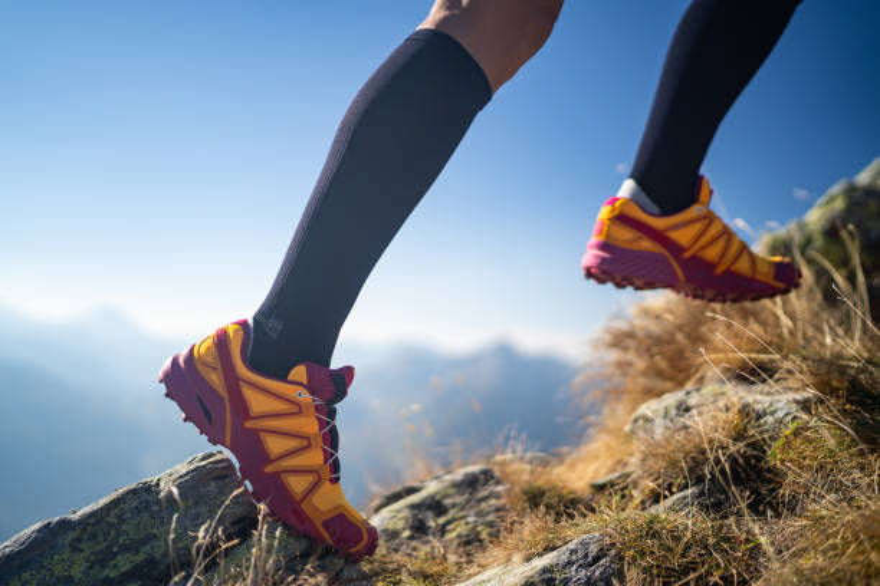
Does the spot at pixel 758,16 lie farther from the camera than the knee-high sock at 368,194? Answer yes or no.
Answer:
Yes
Estimate the distance between the camera and the sock cuff. Report lengths in mm.
Answer:
It's roughly 462 mm from the lens.
Estimate, in the real 3D scene, the distance from the sock cuff at 459,59 to the knee-high sock at 368,194. Report lengths in mm.
Answer:
It comes to 149 mm.
What is the depth value of the shoe sole at 239,445? Report lengths in mm.
Answer:
The depth is 521 mm.
dist the shoe sole at 239,445 to the orange and purple running shoe at 275,433? Report lengths in mm.
Answer:
roughly 41 mm
Find the distance between the orange and purple running shoe at 275,433 and the camera. Report lengths in mm.
Answer:
519 mm or so.
